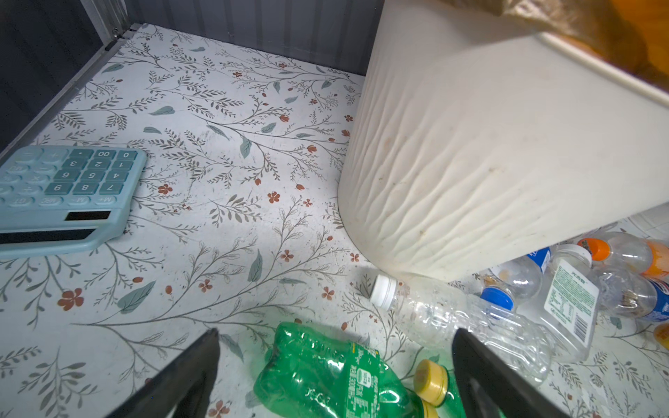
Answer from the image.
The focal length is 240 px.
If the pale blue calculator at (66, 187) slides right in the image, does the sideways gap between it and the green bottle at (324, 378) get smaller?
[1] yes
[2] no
1
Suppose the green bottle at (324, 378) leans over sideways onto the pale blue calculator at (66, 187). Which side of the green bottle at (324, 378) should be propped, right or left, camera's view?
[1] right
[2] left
2
